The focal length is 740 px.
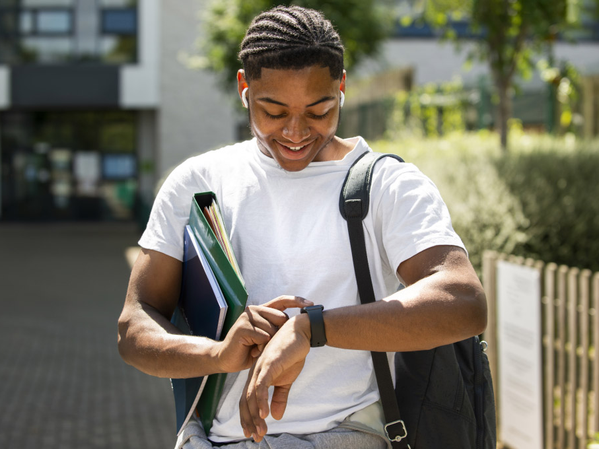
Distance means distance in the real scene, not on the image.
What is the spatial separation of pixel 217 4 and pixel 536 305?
957cm

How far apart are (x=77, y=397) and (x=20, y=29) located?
699 inches

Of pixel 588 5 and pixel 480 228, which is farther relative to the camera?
pixel 588 5

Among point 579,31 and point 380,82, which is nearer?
point 579,31

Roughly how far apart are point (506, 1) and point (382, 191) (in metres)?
5.45

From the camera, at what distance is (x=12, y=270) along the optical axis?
12981 mm

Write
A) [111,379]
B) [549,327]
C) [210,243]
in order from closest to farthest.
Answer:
[210,243], [549,327], [111,379]

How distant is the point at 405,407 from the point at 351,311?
0.37 meters

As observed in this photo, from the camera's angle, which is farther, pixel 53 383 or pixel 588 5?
pixel 588 5

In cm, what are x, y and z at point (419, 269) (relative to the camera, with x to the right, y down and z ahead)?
(25, 9, 151)

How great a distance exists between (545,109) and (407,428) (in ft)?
26.3

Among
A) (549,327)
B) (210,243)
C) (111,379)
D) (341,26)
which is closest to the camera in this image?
(210,243)

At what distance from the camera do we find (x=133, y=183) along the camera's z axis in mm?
22254

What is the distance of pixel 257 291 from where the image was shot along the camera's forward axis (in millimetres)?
1672

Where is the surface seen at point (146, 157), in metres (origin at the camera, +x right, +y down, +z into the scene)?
(-4.60, -2.01, 22.15)

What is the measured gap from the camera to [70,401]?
18.8ft

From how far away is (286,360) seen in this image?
1.42m

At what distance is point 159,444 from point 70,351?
2.71 metres

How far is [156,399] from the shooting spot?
5.98m

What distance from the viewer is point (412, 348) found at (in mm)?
1461

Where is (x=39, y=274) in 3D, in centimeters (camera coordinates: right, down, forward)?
(-445, 85, 1263)

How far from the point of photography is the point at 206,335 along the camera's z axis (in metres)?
1.67

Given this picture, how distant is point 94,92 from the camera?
68.1 feet
